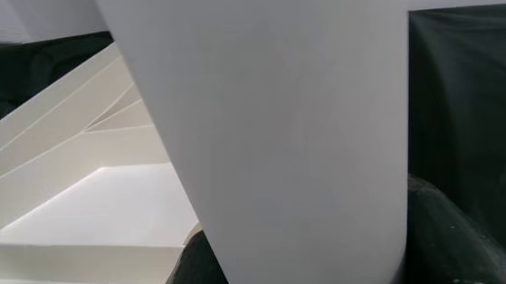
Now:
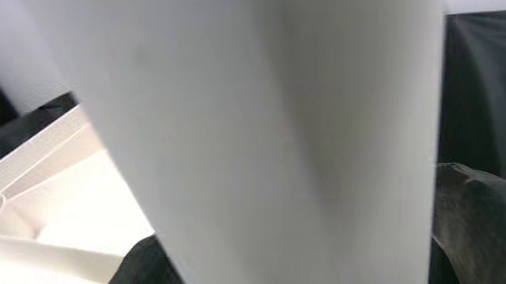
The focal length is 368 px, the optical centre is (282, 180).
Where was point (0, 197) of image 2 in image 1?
out of view
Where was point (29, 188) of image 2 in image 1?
out of view
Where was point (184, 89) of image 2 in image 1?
out of view
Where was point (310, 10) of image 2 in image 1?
out of view
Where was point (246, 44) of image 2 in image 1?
out of view
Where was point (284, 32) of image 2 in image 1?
out of view
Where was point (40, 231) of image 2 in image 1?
out of view
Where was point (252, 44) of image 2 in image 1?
out of view
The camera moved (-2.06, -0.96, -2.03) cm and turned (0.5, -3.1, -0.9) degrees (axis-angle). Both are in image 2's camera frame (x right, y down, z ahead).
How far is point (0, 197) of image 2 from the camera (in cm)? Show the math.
Same point in image 1: out of view, so can't triangulate
Depth by eye: about 28.4 cm
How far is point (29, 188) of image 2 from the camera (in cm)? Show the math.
Same point in image 1: out of view, so can't triangulate
Depth by eye: about 29.6 cm
